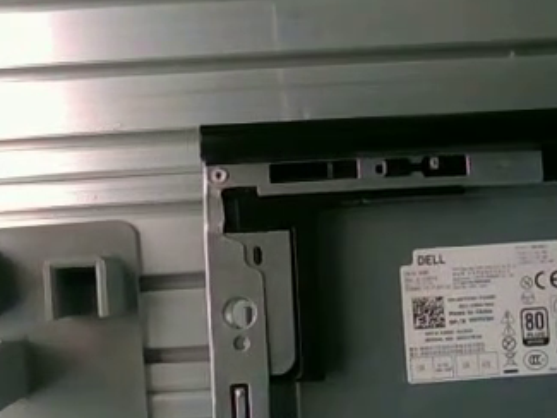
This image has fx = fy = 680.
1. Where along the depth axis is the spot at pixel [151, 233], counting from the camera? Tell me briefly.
It's about 36.9 cm away.
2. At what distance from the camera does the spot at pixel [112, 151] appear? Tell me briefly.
The spot at pixel [112, 151] sits about 37.1 cm away.
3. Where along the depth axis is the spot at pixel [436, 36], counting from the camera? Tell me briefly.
Somewhere near 38.7 cm.
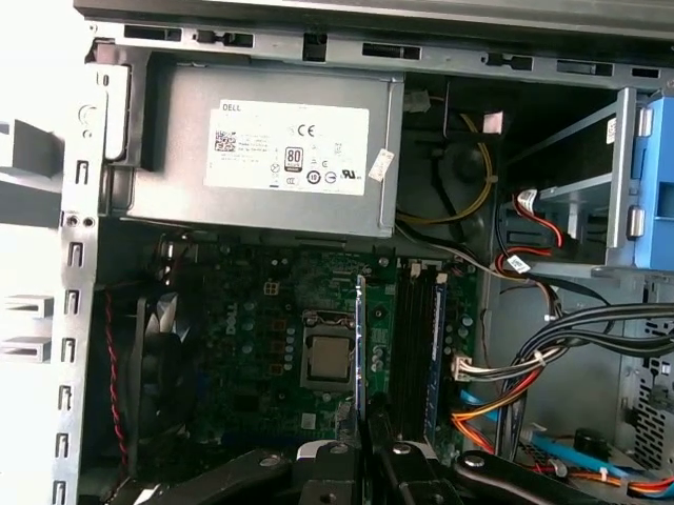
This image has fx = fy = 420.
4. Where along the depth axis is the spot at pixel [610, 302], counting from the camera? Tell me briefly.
It's about 29.7 cm away.
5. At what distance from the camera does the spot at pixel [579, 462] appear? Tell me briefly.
The spot at pixel [579, 462] sits about 30.4 cm away.
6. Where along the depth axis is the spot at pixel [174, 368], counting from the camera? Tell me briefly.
Somewhere near 25.4 cm.
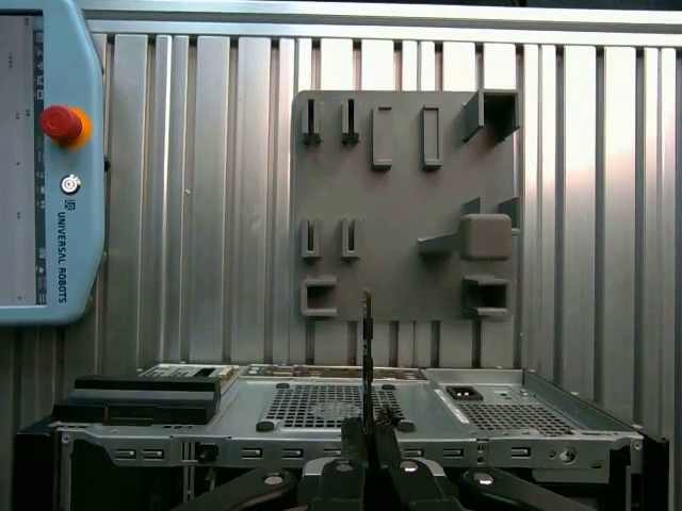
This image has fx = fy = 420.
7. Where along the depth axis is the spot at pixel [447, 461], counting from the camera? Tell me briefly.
It's about 22.8 cm away.
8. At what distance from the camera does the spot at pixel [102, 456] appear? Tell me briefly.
The spot at pixel [102, 456] sits about 23.0 cm away.
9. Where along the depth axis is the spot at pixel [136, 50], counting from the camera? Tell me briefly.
Somewhere near 40.1 cm.
